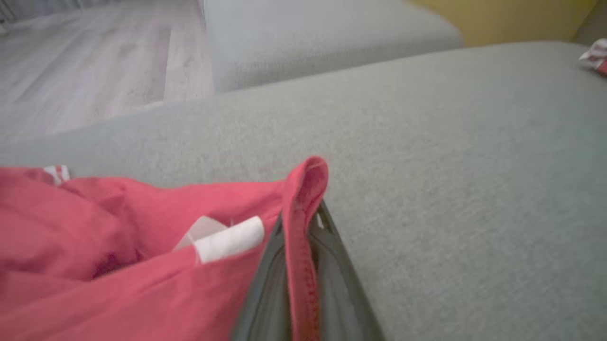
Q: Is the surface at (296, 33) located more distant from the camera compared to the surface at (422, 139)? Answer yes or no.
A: yes
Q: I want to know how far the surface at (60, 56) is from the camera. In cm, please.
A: approximately 135.0 centimetres
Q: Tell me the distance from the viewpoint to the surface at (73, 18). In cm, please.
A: approximately 198.9 centimetres
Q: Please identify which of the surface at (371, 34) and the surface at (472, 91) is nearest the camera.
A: the surface at (472, 91)
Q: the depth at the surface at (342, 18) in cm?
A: approximately 47.1 centimetres
